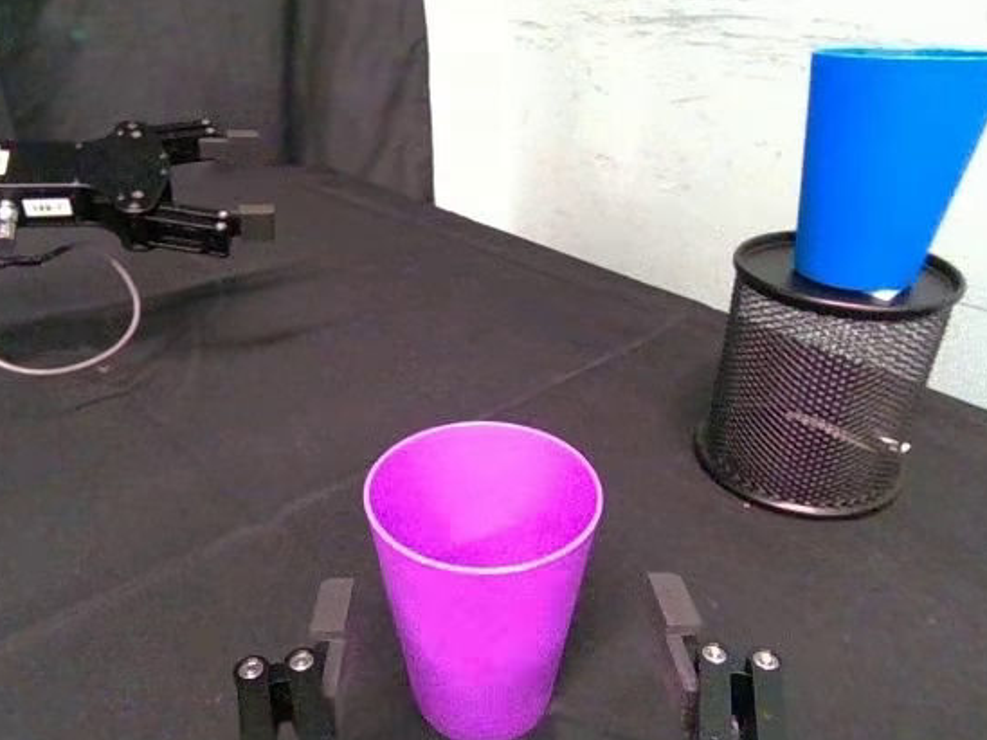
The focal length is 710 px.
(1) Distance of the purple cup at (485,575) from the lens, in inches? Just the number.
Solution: 6.3
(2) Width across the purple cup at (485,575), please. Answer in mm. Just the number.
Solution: 54
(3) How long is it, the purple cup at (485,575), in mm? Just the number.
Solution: 94
